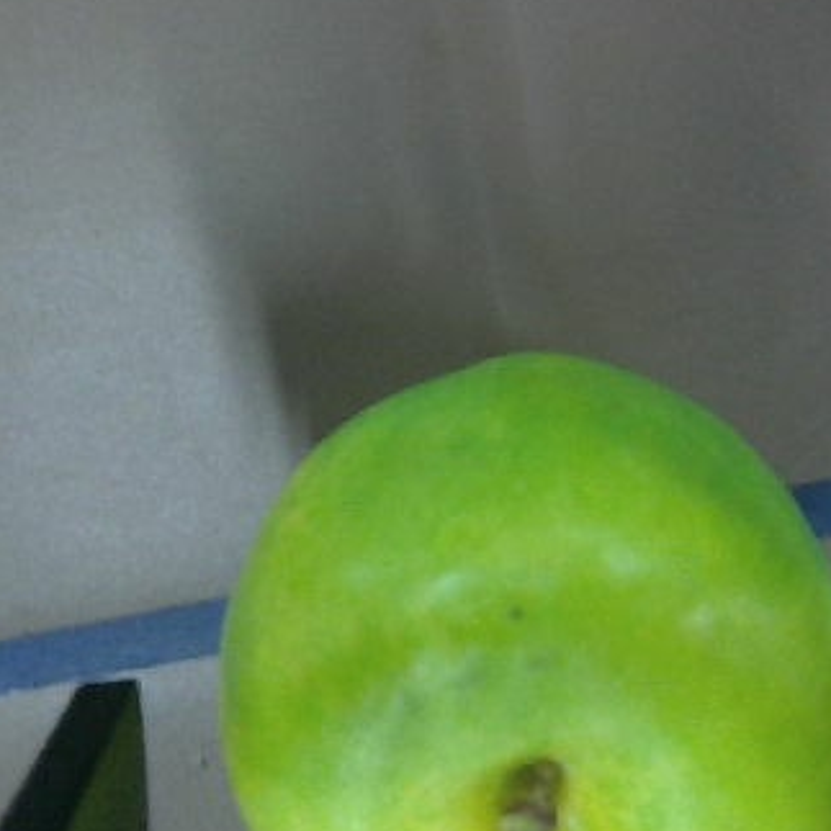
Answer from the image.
Input: How far is the fingertip position from the lime-green apple near (x=538, y=644)?
A: 43 mm
B: 27 mm
Output: A
